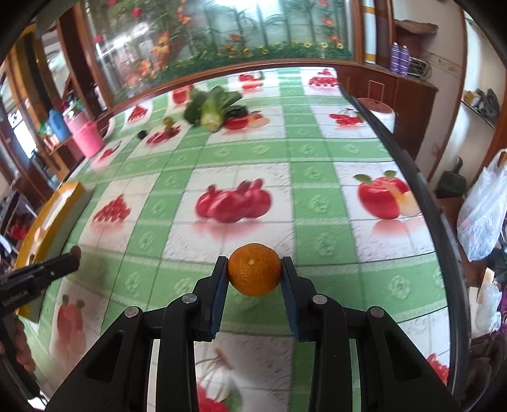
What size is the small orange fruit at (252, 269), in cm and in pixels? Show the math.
True size ~ 3.1 cm
Edges: (227, 269), (281, 269)
Size in pixels = 281 - 227 = 54 px
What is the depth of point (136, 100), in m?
1.026
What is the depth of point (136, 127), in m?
0.474
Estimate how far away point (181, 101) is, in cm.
47.1
